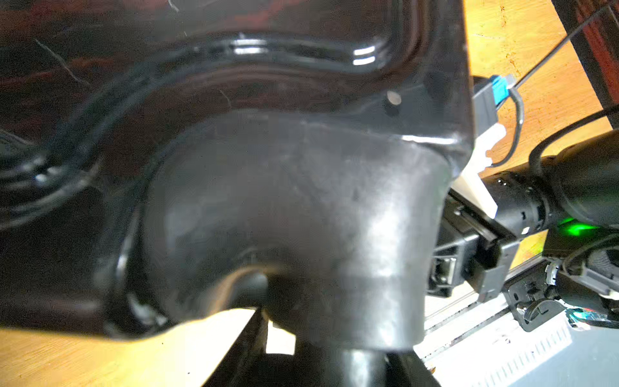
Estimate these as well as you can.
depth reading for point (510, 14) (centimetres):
41.5
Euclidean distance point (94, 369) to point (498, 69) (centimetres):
75.1
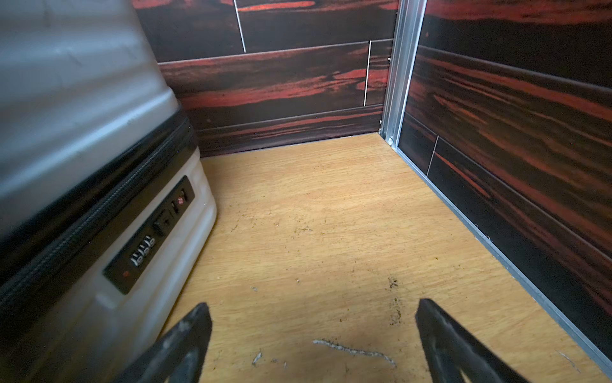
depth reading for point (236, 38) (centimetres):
35.2
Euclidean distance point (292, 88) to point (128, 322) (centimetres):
39.1
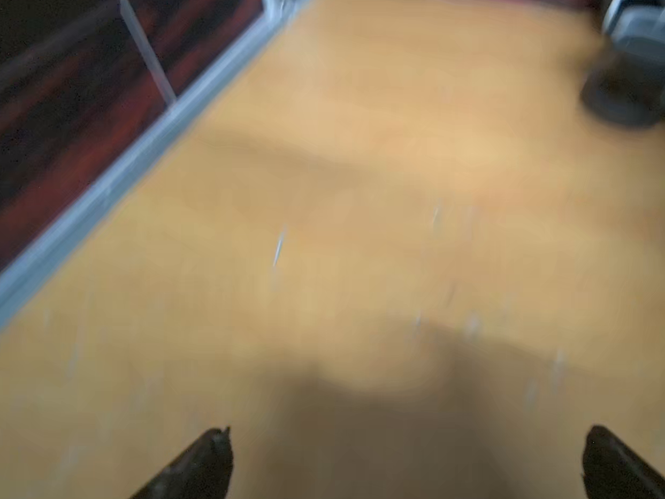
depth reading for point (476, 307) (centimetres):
15.8
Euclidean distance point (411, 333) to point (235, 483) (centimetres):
8.2
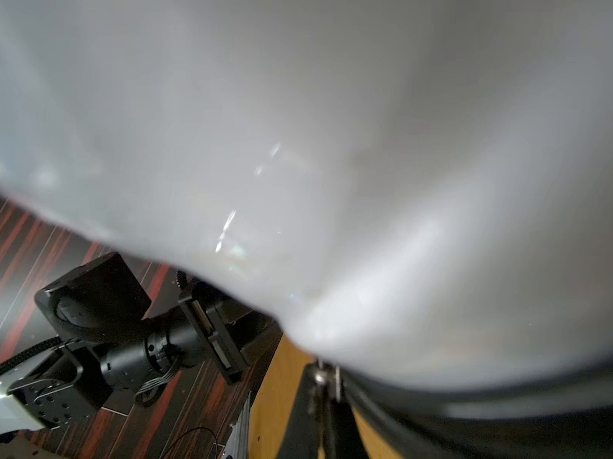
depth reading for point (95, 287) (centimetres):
22.8
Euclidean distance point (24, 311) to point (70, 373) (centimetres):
61.6
